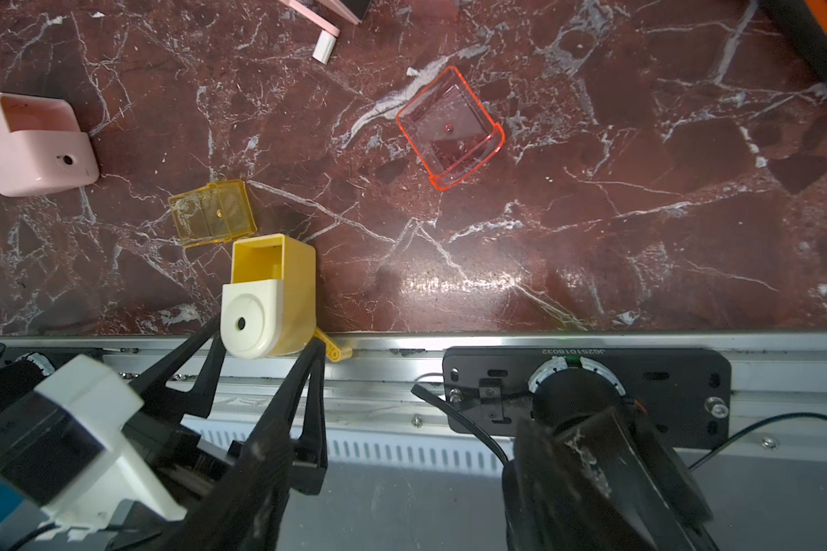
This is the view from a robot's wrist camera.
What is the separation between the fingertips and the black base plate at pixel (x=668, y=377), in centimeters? approx. 25.4 cm
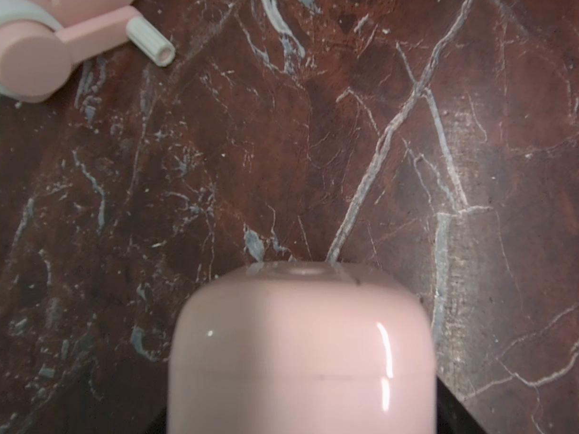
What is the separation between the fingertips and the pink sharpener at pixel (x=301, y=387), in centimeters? approx. 4.2 cm
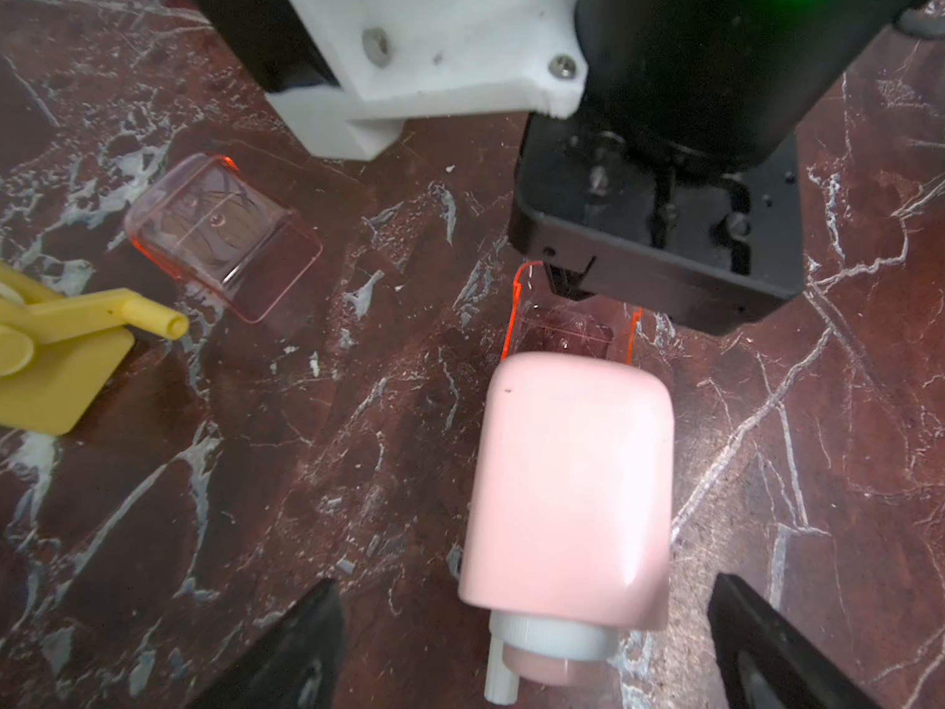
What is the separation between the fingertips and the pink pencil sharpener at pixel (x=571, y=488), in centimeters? approx. 2.5 cm
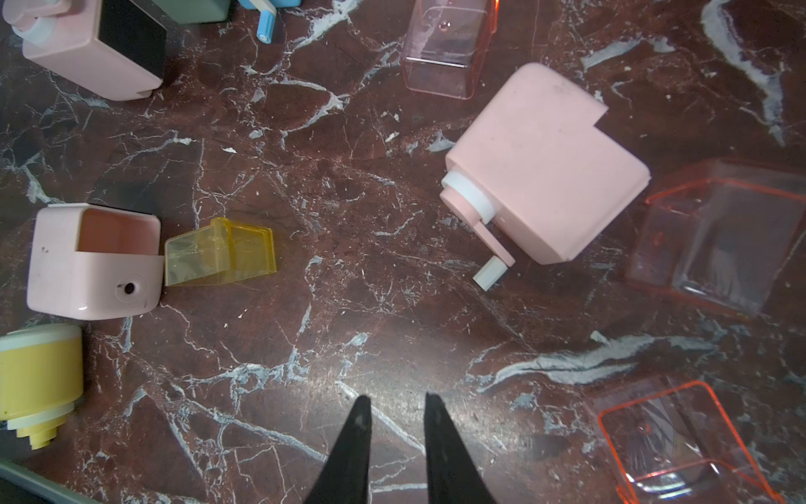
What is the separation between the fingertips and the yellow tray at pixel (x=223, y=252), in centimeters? approx. 14.7 cm
